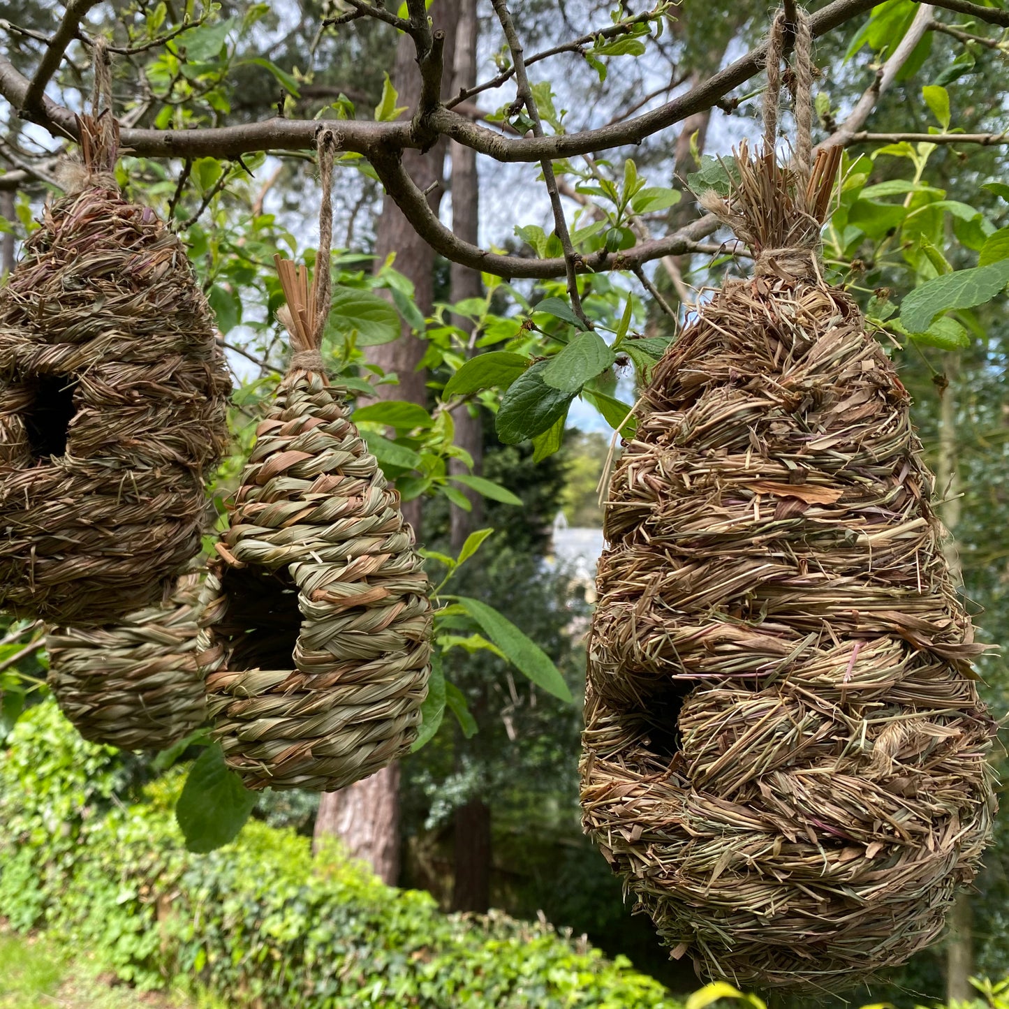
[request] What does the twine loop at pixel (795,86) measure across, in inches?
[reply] Somewhere near 0.5 inches.
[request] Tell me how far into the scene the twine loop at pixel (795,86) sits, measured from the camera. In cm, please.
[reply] It's 33.8 centimetres away.
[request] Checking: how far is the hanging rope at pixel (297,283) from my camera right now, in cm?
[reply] That's 36.2 centimetres.
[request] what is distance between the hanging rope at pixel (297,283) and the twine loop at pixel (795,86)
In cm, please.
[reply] Approximately 15.5 centimetres.
